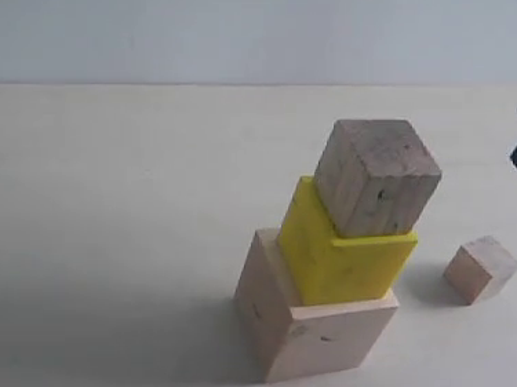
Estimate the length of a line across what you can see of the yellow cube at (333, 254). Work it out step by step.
Actual size ≈ 8.1 cm
Edges: (282, 226), (391, 285)
Apparent size = sqrt((391 - 282)^2 + (285 - 226)^2) = 124 px
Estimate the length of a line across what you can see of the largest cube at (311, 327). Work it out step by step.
Actual size ≈ 10.7 cm
Edges: (237, 287), (366, 356)
Apparent size = sqrt((366 - 237)^2 + (356 - 287)^2) = 146 px
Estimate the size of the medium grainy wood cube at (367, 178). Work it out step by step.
Actual size ≈ 7.5 cm
Edges: (315, 178), (440, 178)
Apparent size = 440 - 315 = 125 px
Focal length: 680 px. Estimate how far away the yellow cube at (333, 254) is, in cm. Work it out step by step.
Depth = focal length * actual size / apparent size = 680 * 8.1 / 124 = 44.4 cm
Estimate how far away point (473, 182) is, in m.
0.706
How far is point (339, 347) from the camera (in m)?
0.474
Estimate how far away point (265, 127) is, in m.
0.680
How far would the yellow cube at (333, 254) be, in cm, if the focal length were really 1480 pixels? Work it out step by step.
Depth = focal length * actual size / apparent size = 1480 * 8.1 / 124 = 96.7 cm
